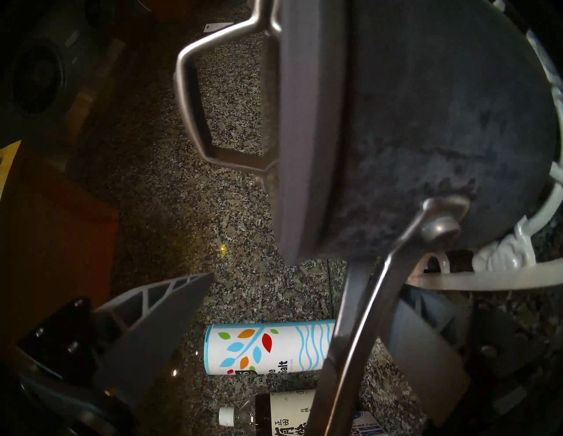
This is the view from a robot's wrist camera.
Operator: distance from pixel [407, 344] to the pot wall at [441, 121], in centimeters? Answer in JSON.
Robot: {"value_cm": 7.3}
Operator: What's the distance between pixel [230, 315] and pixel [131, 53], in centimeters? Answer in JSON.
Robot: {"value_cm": 90.0}
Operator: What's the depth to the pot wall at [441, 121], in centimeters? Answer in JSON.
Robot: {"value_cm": 4.0}
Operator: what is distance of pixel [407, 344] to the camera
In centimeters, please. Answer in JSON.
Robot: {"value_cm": 6.9}
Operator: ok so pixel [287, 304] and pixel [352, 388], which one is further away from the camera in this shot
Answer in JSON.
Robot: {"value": "pixel [287, 304]"}
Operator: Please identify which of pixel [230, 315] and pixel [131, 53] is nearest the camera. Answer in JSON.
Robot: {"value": "pixel [230, 315]"}
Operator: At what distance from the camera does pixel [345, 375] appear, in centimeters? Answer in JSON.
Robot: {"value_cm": 6.9}
